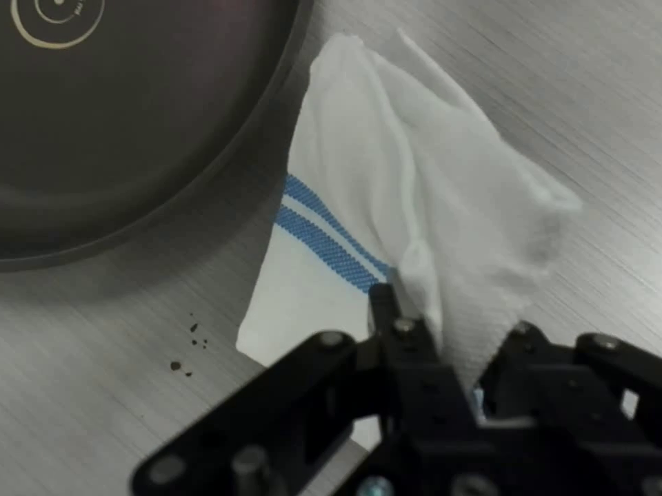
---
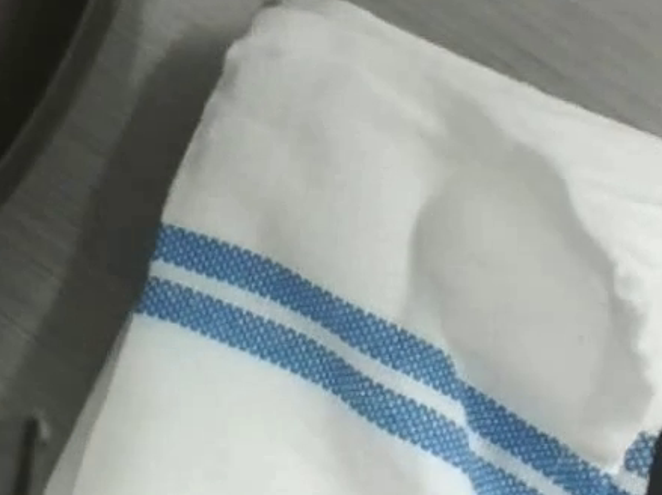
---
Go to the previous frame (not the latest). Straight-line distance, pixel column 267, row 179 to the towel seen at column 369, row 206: six inches.
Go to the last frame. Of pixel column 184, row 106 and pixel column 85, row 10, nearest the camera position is pixel column 85, row 10.
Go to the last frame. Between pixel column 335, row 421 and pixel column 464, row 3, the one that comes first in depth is pixel column 335, row 421.
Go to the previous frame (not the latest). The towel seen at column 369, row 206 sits six inches from the camera.
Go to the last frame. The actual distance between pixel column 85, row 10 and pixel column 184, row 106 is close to two inches.
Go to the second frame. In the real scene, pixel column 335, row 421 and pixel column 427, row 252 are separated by two inches, point to point.
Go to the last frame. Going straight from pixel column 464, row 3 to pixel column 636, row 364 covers four inches.
